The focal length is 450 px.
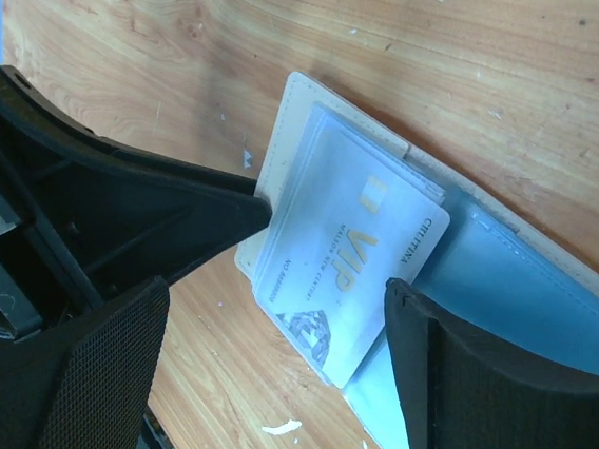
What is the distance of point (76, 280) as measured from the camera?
0.17 m

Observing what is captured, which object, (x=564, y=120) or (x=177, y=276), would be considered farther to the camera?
(x=177, y=276)

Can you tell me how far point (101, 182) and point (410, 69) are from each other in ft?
0.40

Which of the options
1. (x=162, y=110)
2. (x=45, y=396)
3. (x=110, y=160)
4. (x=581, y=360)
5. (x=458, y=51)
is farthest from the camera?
(x=162, y=110)

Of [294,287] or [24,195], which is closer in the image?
[24,195]

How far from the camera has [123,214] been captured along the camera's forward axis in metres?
0.18

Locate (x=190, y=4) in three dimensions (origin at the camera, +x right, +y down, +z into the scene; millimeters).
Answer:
(-59, -118, 244)

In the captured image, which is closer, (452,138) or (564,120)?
(564,120)

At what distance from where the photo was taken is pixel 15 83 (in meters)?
0.17

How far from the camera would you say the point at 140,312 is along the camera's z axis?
0.394 ft

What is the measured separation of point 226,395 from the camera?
26.2cm

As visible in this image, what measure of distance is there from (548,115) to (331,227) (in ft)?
0.26

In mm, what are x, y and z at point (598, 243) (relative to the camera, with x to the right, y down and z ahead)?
(79, 5, 120)

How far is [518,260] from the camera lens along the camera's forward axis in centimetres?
13.0

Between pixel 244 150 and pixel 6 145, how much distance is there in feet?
0.34

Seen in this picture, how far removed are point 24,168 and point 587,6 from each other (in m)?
0.18

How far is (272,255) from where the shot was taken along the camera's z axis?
197 millimetres

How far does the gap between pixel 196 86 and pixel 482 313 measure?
0.616 feet

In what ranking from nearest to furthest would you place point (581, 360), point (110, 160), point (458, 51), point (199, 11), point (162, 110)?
point (581, 360) → point (458, 51) → point (110, 160) → point (199, 11) → point (162, 110)

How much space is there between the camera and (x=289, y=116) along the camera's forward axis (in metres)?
0.18

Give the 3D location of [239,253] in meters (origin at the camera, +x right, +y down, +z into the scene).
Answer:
(-0.030, 0.015, 0.227)

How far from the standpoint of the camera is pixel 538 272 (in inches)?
4.98

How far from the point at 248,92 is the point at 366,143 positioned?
0.09m
